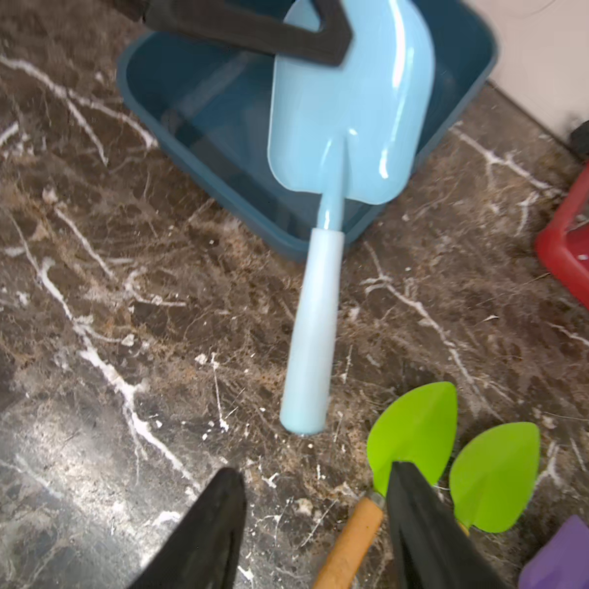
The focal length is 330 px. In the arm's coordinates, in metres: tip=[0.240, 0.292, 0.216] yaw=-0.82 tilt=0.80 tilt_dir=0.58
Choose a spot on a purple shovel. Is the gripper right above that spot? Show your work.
Purple shovel: pixel (575, 563)
Where the gripper would land: (276, 434)
Gap right in the picture ≈ 0.260 m
Gap up in the picture ≈ -0.095 m
Picture right, in the arm's axes = (cos(yaw), sin(yaw)) = (cos(-0.82), sin(-0.82)) = (0.682, -0.731)
Picture up, in the arm's axes = (-sin(yaw), cos(yaw)) = (0.731, 0.682)
Move = gap right · picture right + gap up · picture up = 0.260 · (0.682, -0.731) + (-0.095) · (0.731, 0.682) = (0.108, -0.255) m
Goal = tip + move = (0.240, 0.292) + (0.108, -0.255) = (0.348, 0.037) m
Distance to move = √(0.108² + (-0.255)²) = 0.277 m
Lined up (within 0.02 m)? 0.277 ≥ 0.02, so no
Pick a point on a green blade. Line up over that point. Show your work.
Green blade: pixel (412, 434)
Where the gripper would land: (276, 434)
Gap right in the picture ≈ 0.122 m
Gap up in the picture ≈ 0.001 m
Picture right, in the arm's axes = (cos(yaw), sin(yaw)) = (cos(-0.82), sin(-0.82)) = (0.682, -0.731)
Picture up, in the arm's axes = (-sin(yaw), cos(yaw)) = (0.731, 0.682)
Move = gap right · picture right + gap up · picture up = 0.122 · (0.682, -0.731) + 0.001 · (0.731, 0.682) = (0.084, -0.088) m
Goal = tip + move = (0.240, 0.292) + (0.084, -0.088) = (0.324, 0.204) m
Distance to move = √(0.084² + (-0.088)²) = 0.122 m
Lined up to begin with (within 0.02 m)? 0.122 ≥ 0.02, so no
